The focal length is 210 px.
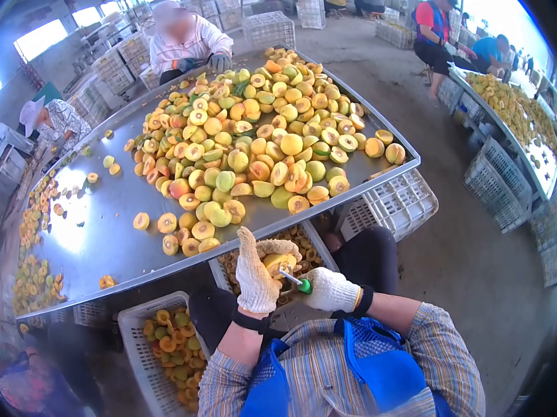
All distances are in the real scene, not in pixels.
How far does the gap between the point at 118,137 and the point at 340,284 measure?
1249 millimetres

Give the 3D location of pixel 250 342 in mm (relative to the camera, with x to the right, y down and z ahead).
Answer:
(-42, 225, 303)

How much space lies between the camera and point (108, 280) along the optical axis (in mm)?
506

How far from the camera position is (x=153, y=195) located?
65.1 cm

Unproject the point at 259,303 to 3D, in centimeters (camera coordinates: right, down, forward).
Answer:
(-2.8, 14.9, 31.3)

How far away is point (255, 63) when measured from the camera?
42.86 inches

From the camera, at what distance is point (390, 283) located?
1.462ft

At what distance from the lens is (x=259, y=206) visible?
0.637m

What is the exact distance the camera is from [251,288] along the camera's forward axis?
1.024 feet

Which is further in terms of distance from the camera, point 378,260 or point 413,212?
point 413,212

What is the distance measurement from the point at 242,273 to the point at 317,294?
143mm

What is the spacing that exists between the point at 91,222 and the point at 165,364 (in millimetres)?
673

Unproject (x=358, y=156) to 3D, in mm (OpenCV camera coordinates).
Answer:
(269, -172, 664)

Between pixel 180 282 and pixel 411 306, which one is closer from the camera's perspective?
pixel 411 306

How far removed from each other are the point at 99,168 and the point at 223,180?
82.3 cm

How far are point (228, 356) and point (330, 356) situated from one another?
0.541 ft

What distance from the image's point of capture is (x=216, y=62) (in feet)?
2.695

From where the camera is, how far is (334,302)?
346mm

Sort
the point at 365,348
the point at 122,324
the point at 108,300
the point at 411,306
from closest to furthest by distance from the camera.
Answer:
the point at 365,348, the point at 411,306, the point at 122,324, the point at 108,300

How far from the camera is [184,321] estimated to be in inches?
26.40

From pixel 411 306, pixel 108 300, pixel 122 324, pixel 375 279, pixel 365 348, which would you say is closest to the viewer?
pixel 365 348

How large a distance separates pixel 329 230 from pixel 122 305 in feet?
3.951

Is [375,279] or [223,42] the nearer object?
[375,279]
